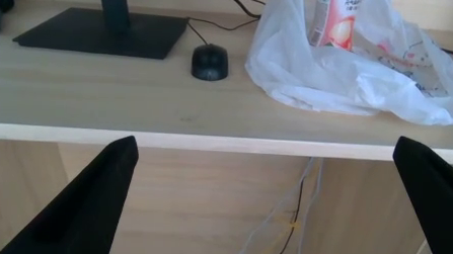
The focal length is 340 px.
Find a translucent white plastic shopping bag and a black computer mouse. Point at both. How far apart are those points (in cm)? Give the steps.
Translucent white plastic shopping bag: at (396, 77), depth: about 34.3 cm
Black computer mouse: at (209, 56), depth: about 46.0 cm
Gap across the image: about 21.4 cm
Depth gap = 46.0 - 34.3 = 11.7 cm
Straight-line distance = sqrt(gap across the image^2 + depth gap^2) = sqrt(21.4^2 + 11.7^2) = 24.4 cm
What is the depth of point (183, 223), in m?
1.137
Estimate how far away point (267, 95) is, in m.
0.432
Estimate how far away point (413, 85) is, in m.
0.343
